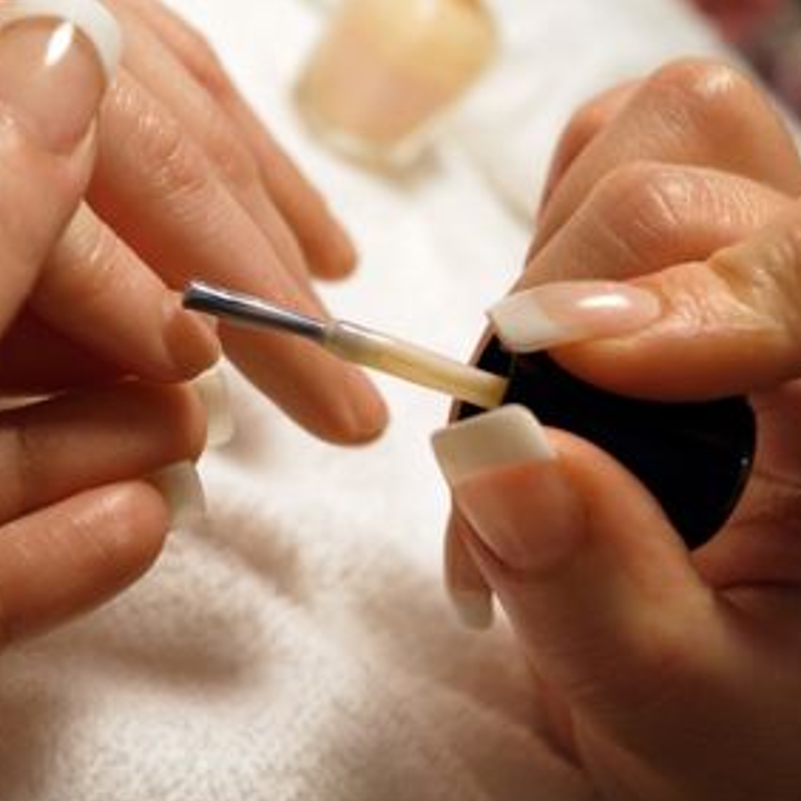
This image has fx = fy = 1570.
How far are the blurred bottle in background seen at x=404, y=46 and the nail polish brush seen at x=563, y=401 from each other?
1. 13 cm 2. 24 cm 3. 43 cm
1.

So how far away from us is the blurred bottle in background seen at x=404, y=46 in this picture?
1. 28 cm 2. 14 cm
1.

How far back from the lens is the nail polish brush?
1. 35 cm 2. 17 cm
2.

